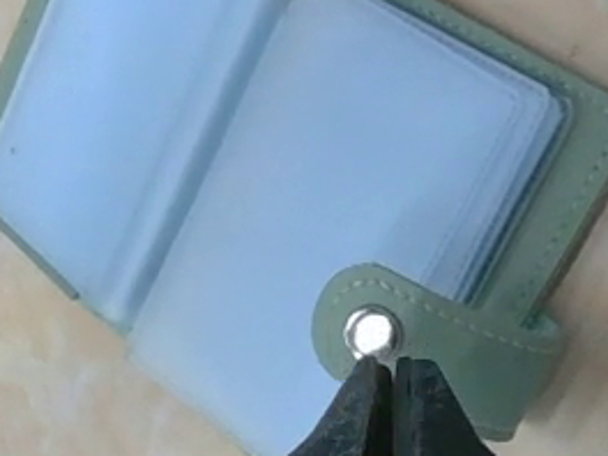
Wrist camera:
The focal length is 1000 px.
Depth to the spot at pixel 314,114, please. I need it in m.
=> The spot at pixel 314,114 sits about 0.207 metres away.
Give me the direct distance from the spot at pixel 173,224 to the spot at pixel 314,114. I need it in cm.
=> It comes to 4.5 centimetres.
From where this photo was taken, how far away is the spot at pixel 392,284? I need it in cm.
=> Around 16.8 centimetres.
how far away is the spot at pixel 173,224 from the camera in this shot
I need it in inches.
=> About 9.1 inches from the camera.
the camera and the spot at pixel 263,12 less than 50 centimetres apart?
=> Yep.
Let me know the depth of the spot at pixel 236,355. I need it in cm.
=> Somewhere near 21.6 centimetres.
